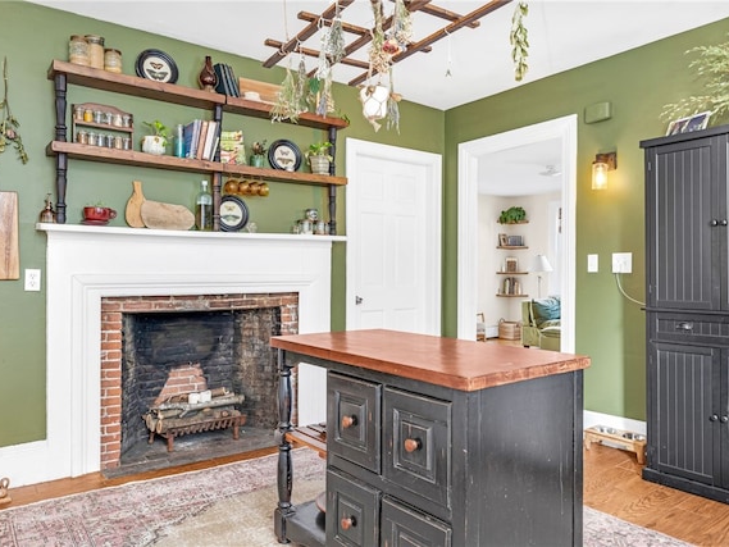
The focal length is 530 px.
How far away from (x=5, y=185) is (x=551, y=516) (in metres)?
3.12

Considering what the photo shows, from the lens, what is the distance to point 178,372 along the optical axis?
12.3 feet

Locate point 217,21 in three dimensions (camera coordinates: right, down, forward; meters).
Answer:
(-0.90, -1.54, 3.27)

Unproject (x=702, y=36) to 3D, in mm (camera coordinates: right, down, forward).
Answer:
(2054, -1439, 3221)

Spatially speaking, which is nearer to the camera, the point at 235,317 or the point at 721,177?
the point at 721,177

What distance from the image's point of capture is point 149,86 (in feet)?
10.6

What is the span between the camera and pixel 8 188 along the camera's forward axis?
2960mm

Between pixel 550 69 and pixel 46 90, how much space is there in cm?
335

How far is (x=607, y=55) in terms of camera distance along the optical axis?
368 centimetres

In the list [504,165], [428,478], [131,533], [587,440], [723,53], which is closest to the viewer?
[428,478]

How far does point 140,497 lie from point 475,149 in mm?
3643

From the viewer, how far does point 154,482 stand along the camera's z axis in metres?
2.99

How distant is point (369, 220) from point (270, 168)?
1.04m

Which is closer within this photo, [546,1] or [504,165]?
[546,1]

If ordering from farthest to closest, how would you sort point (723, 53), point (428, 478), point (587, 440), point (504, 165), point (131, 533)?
point (504, 165)
point (587, 440)
point (723, 53)
point (131, 533)
point (428, 478)

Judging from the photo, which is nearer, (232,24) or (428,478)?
(428,478)

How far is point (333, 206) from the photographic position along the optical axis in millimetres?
4105

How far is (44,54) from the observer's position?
3.08 metres

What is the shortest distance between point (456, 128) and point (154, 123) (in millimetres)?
2655

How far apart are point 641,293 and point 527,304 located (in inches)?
145

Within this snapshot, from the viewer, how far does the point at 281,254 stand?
150 inches

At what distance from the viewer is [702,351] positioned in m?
2.79

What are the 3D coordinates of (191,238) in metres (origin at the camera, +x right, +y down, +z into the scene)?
(-1.10, -0.22, 3.43)
